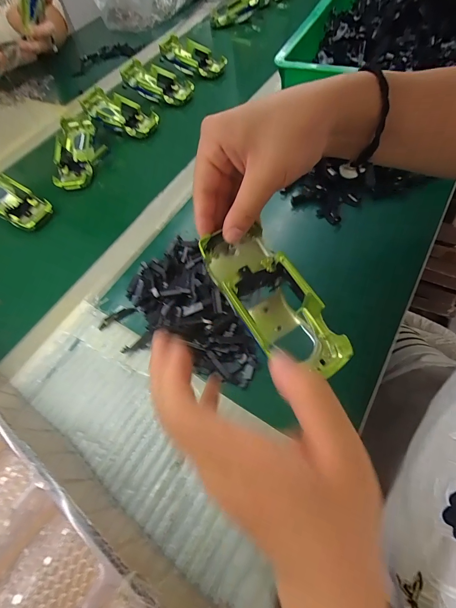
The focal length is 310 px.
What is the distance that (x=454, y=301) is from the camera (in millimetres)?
932

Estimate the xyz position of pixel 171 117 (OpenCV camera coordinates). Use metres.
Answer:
(-0.101, -0.334, 0.554)

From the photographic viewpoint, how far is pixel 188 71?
60.7 centimetres

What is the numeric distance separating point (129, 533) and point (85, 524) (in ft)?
0.121

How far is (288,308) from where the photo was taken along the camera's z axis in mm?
248

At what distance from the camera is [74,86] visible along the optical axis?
0.658m

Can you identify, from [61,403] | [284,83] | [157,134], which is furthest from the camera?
[157,134]

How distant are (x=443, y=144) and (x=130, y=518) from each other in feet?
1.257

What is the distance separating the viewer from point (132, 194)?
1.750ft

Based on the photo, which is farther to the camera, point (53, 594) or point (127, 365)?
point (127, 365)

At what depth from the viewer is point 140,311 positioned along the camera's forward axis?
339 mm

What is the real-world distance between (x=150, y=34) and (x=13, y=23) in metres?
0.300

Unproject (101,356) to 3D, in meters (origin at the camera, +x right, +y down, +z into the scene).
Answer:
(-0.130, 0.054, 0.317)

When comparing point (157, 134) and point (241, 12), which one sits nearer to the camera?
point (157, 134)

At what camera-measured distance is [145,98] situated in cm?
57.9

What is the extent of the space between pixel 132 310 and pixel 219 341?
0.109 m

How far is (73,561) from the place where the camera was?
0.224 meters

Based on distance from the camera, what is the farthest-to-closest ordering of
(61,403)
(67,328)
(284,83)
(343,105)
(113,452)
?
1. (284,83)
2. (67,328)
3. (61,403)
4. (113,452)
5. (343,105)

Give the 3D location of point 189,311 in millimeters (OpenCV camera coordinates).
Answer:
(-40, 7, 322)

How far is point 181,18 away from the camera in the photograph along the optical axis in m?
0.800

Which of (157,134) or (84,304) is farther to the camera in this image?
(157,134)

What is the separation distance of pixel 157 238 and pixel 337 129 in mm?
243

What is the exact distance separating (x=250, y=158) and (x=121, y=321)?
219mm
